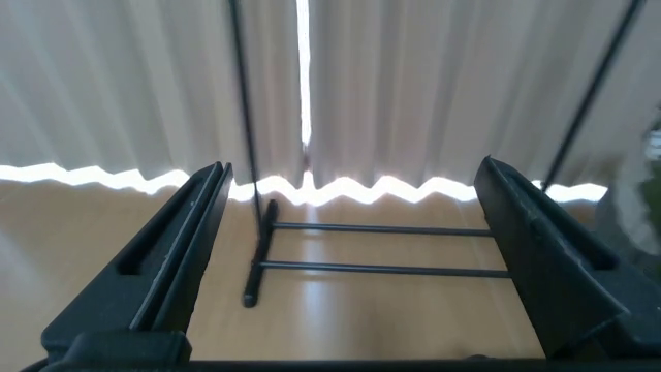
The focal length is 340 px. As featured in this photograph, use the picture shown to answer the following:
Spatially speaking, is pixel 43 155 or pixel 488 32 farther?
pixel 43 155

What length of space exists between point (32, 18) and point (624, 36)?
1.409m

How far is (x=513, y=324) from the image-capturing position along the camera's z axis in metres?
0.802

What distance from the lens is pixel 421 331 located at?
31.14 inches

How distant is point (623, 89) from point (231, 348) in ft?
4.134

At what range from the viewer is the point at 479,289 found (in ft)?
2.872

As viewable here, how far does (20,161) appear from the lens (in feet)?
4.145

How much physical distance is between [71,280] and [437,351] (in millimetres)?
964

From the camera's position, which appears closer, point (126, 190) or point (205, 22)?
point (205, 22)

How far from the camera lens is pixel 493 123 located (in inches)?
40.45

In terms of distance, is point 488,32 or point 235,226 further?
point 235,226

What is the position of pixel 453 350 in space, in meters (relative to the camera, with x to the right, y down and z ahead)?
(0.295, 0.383, 0.756)

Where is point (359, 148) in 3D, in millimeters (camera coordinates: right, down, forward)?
(115, -115, 1100)

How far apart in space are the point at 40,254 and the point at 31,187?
0.383 m

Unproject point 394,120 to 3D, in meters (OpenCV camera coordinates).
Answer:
(0.218, -0.198, 1.056)

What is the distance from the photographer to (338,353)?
0.748 metres

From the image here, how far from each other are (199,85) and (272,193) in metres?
0.420

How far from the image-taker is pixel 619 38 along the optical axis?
615 mm

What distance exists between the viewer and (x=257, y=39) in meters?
0.941

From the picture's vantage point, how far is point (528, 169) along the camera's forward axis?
1129 mm

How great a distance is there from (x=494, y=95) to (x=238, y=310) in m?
0.925
